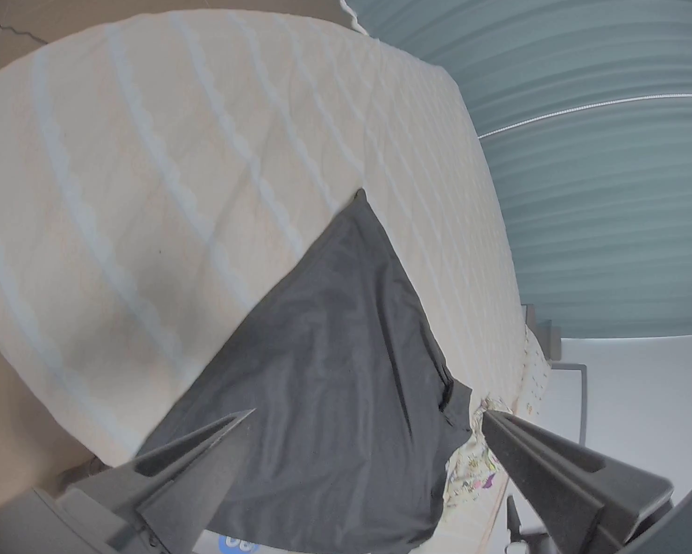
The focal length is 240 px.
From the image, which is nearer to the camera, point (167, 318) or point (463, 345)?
point (167, 318)

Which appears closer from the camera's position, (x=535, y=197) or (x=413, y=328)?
(x=413, y=328)

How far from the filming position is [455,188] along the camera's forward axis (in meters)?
0.604

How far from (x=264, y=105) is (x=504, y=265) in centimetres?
113.2

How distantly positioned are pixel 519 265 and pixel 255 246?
183.8cm

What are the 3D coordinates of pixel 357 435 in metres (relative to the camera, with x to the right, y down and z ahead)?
(0.012, 0.199, 0.267)

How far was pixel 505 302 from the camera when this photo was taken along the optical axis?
94.5 centimetres

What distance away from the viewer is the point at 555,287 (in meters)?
1.384

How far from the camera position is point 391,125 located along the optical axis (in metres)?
0.414

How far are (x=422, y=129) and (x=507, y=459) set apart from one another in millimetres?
629

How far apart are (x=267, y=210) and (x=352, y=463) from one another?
12.29 inches

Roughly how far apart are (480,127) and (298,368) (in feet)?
5.169

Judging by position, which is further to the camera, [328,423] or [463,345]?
[463,345]

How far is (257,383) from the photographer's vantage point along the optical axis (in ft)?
0.655

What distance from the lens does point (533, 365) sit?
115.4cm

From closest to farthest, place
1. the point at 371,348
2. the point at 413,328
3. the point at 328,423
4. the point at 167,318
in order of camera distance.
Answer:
the point at 167,318 < the point at 328,423 < the point at 371,348 < the point at 413,328

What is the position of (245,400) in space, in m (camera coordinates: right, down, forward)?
(-0.090, 0.106, 0.189)

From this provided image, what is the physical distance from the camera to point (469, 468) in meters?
0.459

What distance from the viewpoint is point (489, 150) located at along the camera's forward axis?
121.2cm

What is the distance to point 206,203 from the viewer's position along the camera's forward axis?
19.1 centimetres

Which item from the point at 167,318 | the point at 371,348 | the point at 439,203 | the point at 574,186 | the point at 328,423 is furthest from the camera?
the point at 574,186

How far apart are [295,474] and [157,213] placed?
0.897 ft

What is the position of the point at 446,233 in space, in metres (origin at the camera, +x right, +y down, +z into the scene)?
(0.224, -0.101, 0.516)
